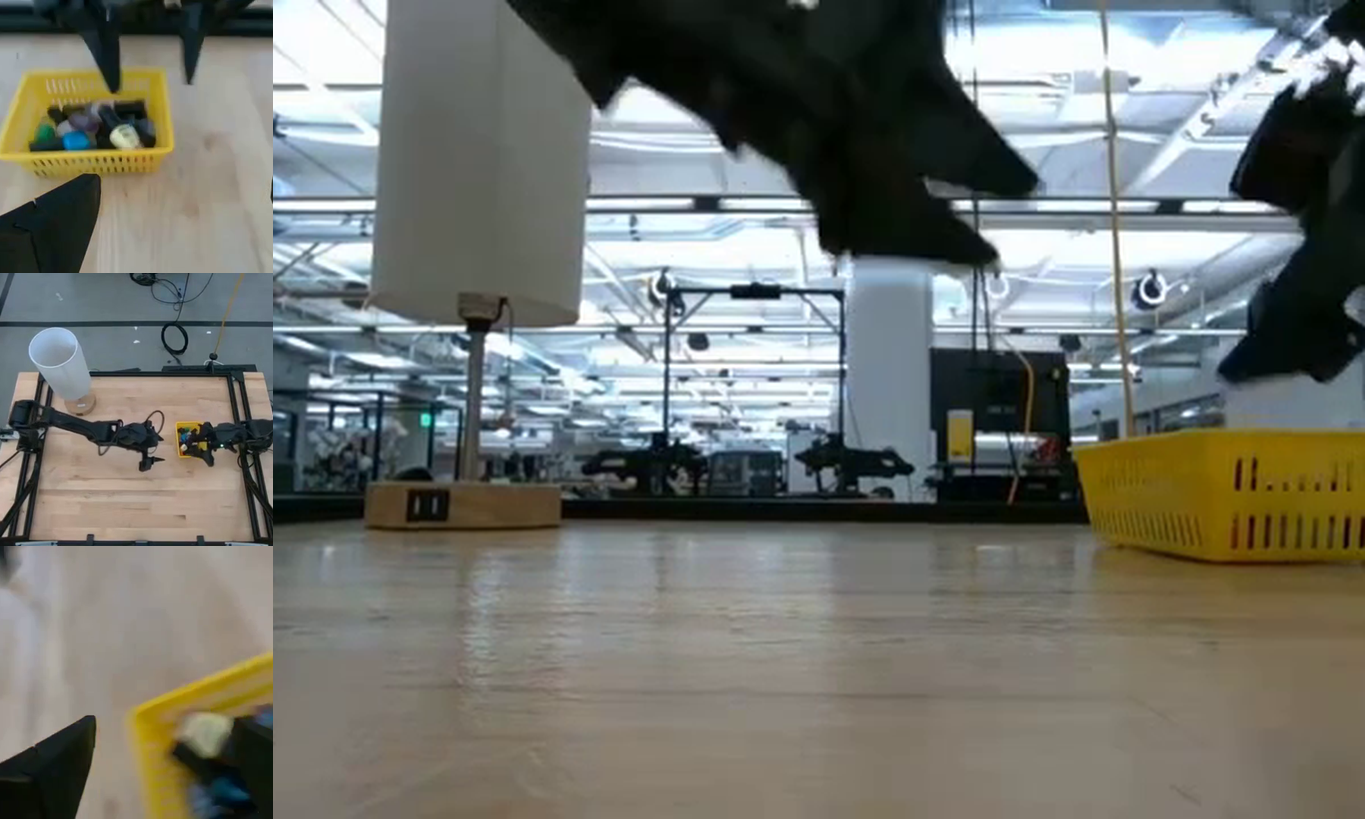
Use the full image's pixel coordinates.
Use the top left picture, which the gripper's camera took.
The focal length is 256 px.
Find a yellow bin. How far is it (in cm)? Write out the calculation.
Position in the image: (14, 134)
Edges: (4, 124), (170, 120)
Span in the image = sqrt((170 - 4)^2 + (124 - 120)^2) = 166 px
Physical span ≈ 14.8 cm
Distance from the camera = focal length * physical span / span in the image = 256 * 14.8 / 166 = 22.8 cm
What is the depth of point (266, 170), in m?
0.271
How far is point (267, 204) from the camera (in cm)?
24.7
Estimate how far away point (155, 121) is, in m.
0.282
